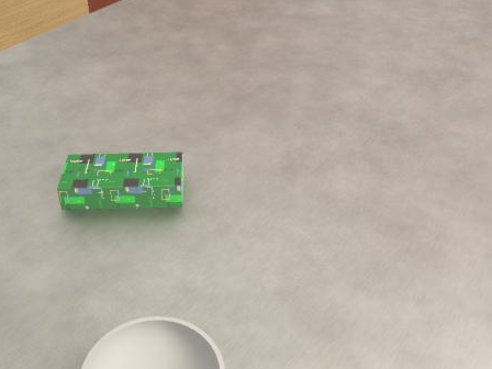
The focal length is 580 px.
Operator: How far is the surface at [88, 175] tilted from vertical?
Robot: ~90°
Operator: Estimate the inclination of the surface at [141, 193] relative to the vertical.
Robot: ~0°
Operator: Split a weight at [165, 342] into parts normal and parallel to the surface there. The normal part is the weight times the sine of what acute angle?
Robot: ~50°
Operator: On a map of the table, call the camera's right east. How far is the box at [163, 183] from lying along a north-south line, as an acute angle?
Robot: ~86°
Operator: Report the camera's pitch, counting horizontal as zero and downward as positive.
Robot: ~37°
